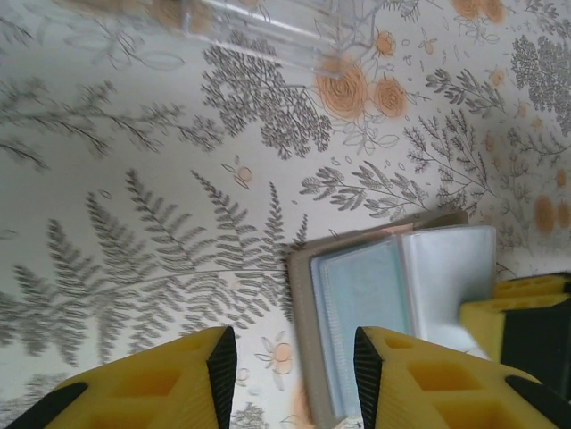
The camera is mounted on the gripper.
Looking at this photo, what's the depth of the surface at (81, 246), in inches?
5.8 in.
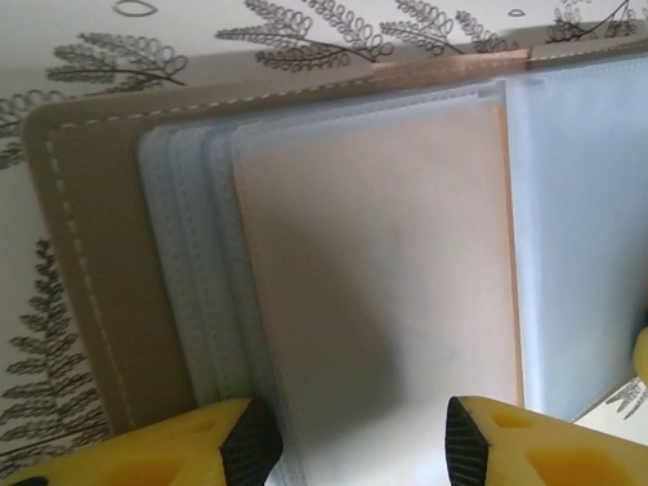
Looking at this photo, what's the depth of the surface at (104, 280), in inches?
3.3 in.
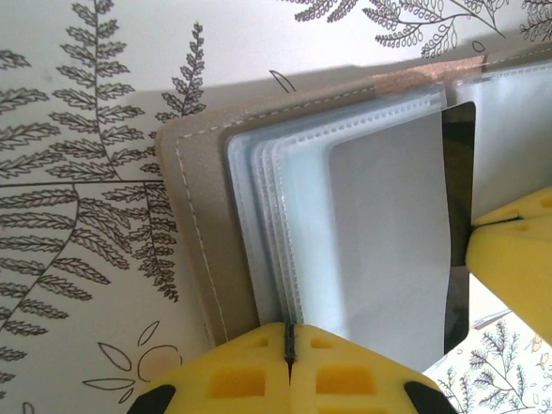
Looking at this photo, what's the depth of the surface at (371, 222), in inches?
3.8 in.
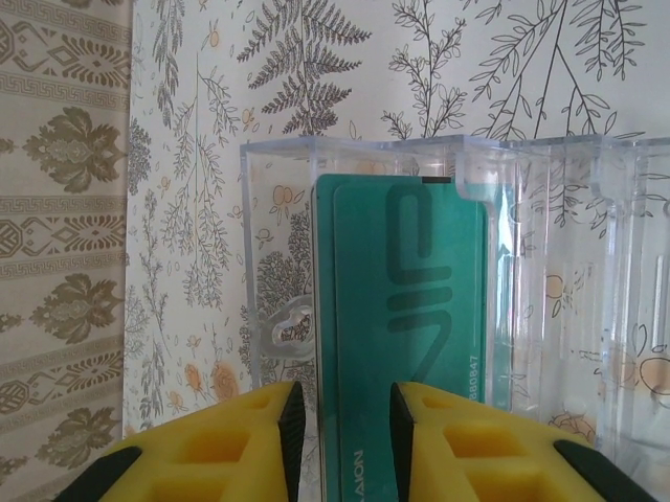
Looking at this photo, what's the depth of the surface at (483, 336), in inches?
4.4 in.
